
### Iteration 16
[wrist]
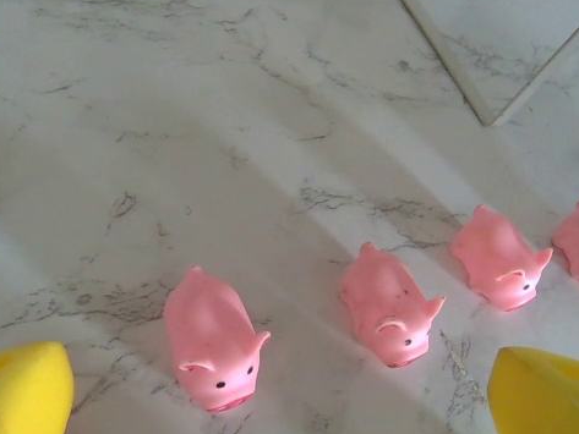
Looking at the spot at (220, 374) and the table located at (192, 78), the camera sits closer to the spot at (220, 374).

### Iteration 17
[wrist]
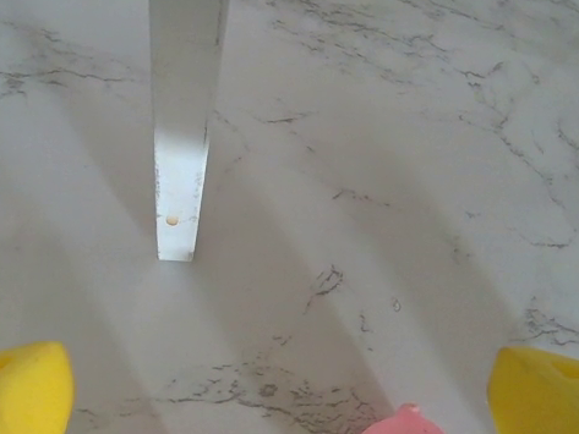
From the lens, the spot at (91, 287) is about 15.5 centimetres away.
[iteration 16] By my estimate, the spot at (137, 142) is 22.3 centimetres from the camera.
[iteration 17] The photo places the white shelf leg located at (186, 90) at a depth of 8.7 centimetres.
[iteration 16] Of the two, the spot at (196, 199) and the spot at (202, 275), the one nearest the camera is the spot at (202, 275).
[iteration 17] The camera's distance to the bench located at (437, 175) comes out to 21.0 centimetres.
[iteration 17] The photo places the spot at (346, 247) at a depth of 18.5 centimetres.
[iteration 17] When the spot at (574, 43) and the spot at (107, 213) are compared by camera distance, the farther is the spot at (574, 43).
